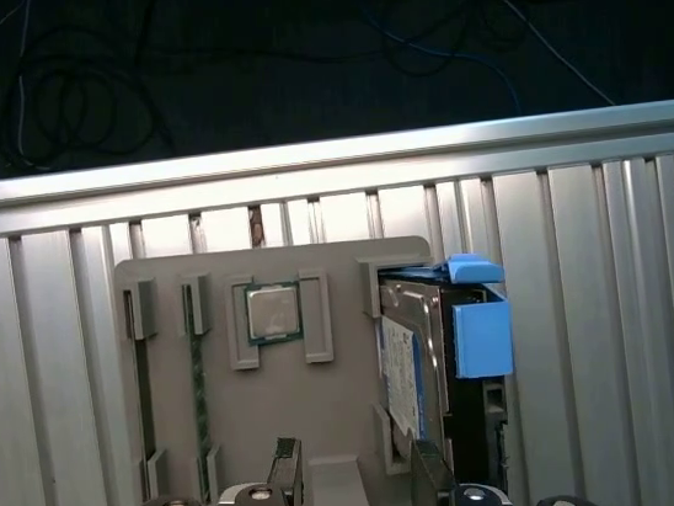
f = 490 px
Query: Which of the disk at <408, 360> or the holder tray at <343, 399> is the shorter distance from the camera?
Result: The disk
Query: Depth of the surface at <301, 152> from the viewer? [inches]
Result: 13.0 in
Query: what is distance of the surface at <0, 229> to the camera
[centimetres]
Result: 31.7 cm
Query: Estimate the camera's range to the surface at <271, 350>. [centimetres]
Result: 31.7 cm
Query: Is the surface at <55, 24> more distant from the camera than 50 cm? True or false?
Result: True
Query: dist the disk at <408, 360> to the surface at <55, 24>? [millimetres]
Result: 1326 mm
